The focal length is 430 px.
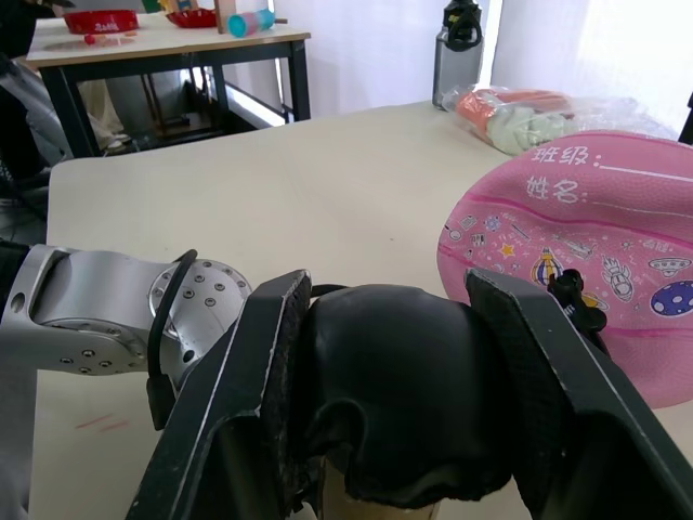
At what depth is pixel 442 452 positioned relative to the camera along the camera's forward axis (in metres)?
0.061

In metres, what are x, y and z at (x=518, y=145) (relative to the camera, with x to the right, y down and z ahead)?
(0.238, -0.154, 0.587)

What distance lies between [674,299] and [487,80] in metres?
0.810

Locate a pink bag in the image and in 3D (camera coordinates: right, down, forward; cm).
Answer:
(589, 234), at (13.6, -1.2, 23.7)

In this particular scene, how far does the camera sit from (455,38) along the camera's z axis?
2.381 ft

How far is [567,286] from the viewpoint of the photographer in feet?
0.722

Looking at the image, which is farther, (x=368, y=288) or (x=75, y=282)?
(x=75, y=282)

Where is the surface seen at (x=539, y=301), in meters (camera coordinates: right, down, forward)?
(0.032, 0.007, 0.070)

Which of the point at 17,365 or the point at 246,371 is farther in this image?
the point at 17,365

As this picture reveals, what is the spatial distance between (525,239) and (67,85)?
4.118 feet

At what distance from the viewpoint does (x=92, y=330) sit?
0.206m

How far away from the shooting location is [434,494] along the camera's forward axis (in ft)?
0.203

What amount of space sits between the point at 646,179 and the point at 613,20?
2.007ft

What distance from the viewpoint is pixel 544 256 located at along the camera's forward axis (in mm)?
248

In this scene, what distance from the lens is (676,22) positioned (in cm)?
59.0

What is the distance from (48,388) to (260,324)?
284mm

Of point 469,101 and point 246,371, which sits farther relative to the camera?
point 469,101

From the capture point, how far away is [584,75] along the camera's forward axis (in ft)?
2.362
